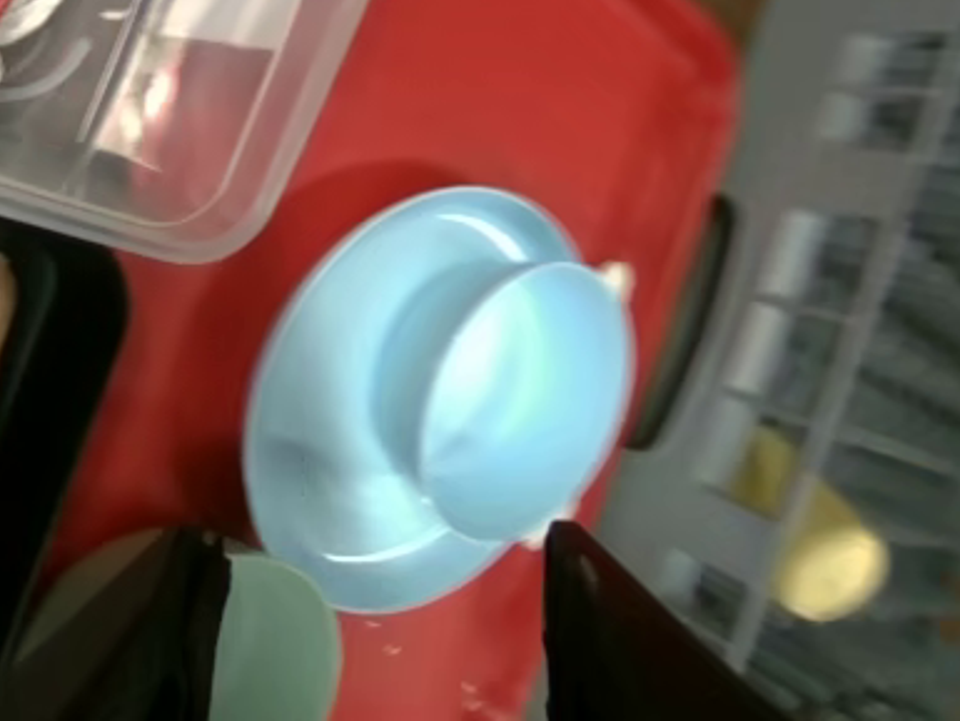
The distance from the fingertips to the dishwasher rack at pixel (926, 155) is 0.385 m.
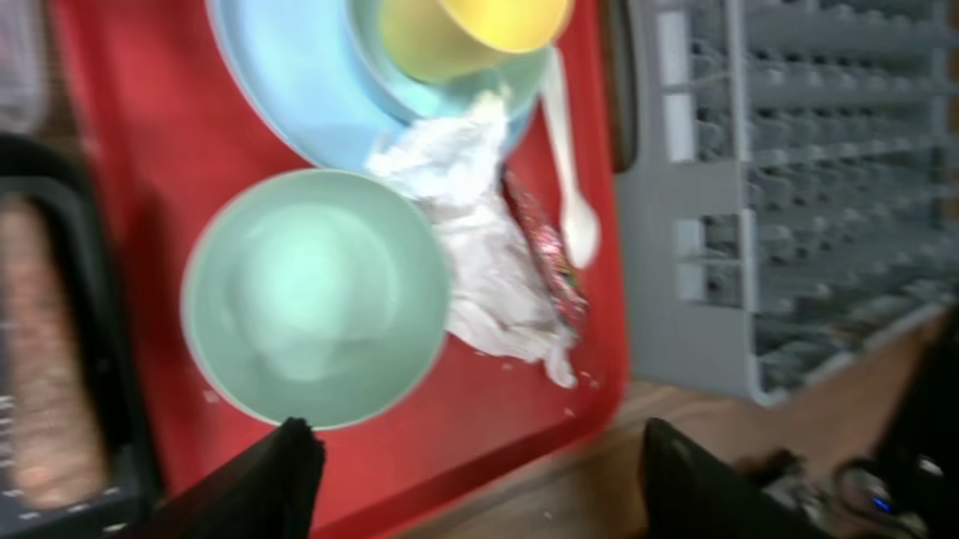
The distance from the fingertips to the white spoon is 0.268 m.
